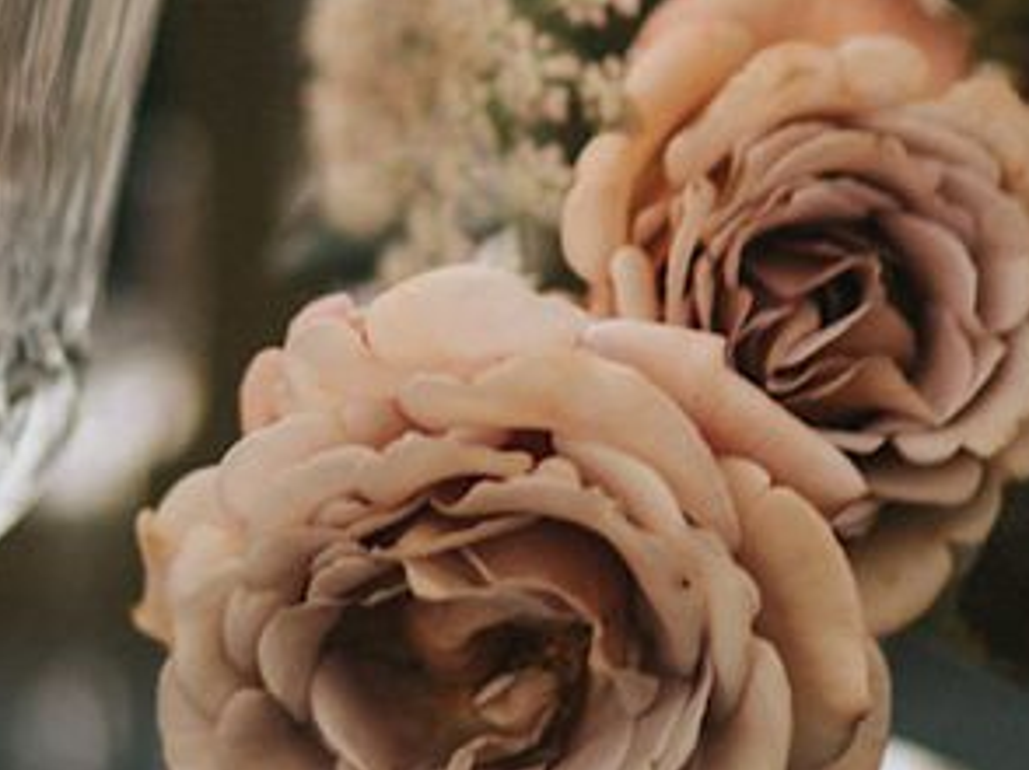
sensor-to-pink flower at (862, 243) distance - 0.671 meters
3D distance between point (551, 131) and the peach rose at (512, 617) - 0.093 meters
estimated 3D distance, the pink flower at (862, 243) to point (414, 155) - 0.078 meters
